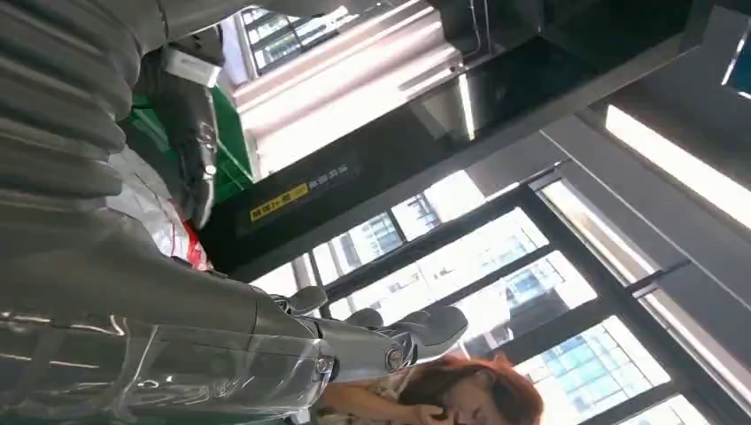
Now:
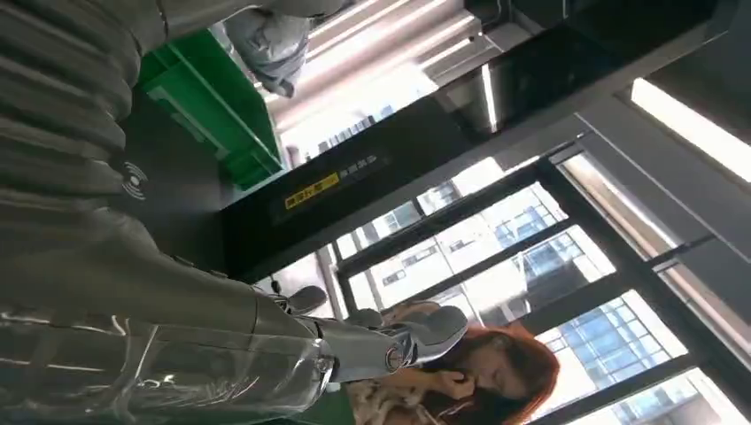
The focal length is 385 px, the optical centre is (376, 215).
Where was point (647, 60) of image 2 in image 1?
[624, 71]
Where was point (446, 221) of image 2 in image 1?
[429, 247]
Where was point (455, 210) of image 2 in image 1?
[437, 236]
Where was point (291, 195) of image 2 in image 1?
[257, 206]
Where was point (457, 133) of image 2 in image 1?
[433, 141]
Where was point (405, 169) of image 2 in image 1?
[378, 179]
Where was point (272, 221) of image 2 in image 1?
[235, 234]
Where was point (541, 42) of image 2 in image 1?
[519, 53]
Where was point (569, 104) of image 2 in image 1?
[547, 113]
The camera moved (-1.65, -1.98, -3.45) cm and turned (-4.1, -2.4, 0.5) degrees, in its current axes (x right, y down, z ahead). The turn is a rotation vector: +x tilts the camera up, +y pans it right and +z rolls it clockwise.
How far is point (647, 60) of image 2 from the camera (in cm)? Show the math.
In image 1: (624, 71)
Lens distortion: small
Corrected for the turn = (624, 71) rotated by (4.1, 2.4, -0.5) degrees = (654, 31)
Parallax in y = 31 − 60 = -29 px
Pixels from centre = 31 − 215 = -184 px
Depth = (focal length × move down − pixels from centre × move ahead) ÷ parallax = (385 × (-1.98) − (-184) × (-3.45)) ÷ (-29) = (-762.3 − 634.8) ÷ (-29) = -1397.1 ÷ (-29) = 48.2 cm
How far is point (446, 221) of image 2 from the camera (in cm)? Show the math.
In image 1: (429, 247)
Lens distortion: small
Corrected for the turn = (429, 247) rotated by (4.1, 2.4, -0.5) degrees = (445, 219)
Parallax in y = 219 − 221 = -2 px, too small to triangulate
Depth ≈ 344.3 cm
